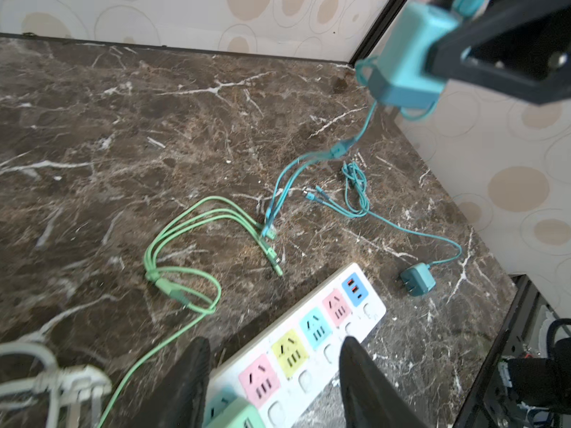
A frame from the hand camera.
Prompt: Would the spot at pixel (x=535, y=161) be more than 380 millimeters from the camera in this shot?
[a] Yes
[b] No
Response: [a] Yes

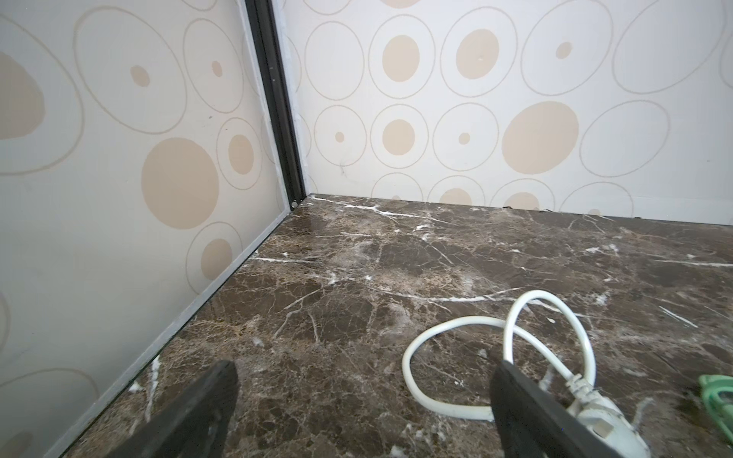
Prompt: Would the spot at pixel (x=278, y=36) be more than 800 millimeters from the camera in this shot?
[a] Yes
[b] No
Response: [b] No

